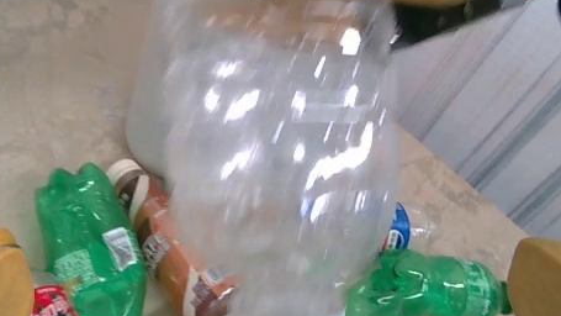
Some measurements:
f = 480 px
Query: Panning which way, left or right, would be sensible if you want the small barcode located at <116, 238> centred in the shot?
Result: left
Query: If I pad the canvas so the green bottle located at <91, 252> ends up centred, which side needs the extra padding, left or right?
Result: left
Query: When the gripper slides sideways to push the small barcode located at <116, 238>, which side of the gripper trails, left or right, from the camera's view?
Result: right
